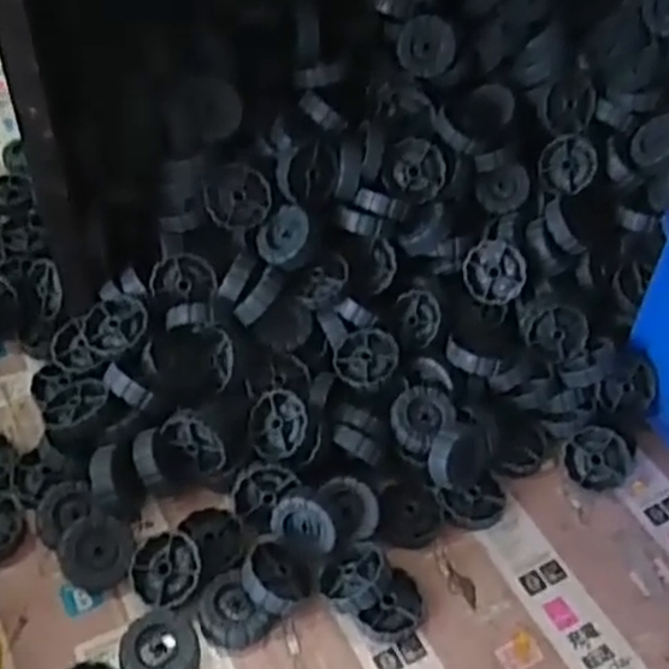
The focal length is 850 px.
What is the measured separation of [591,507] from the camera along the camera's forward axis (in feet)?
1.646

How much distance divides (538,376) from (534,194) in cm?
12.6

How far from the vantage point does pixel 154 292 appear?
20.51 inches

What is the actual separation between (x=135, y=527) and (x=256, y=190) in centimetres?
21.1

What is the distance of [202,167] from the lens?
51.8 cm

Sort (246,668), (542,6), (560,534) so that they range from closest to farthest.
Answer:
(246,668)
(560,534)
(542,6)

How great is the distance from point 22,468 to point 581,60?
0.433 metres

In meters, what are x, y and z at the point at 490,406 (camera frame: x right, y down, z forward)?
(0.096, 0.044, 0.521)

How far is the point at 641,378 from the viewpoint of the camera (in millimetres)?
533

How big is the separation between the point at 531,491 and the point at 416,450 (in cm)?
7.9

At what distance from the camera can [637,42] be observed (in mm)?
543

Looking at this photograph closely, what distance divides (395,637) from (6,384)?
28.7 centimetres

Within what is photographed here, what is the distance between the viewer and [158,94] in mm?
507

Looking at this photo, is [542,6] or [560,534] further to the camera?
[542,6]

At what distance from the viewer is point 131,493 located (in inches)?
18.86

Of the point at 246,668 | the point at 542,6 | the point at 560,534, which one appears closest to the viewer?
the point at 246,668

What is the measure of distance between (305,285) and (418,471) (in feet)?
0.432

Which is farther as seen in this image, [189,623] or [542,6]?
[542,6]

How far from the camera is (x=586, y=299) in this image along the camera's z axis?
0.545m

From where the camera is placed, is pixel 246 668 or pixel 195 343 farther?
pixel 195 343

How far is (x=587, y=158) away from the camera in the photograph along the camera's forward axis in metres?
0.551

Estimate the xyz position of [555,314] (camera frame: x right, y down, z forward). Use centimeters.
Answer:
(13.6, -1.2, 52.1)

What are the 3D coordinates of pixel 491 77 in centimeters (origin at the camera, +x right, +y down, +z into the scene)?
(10.8, -17.7, 58.5)
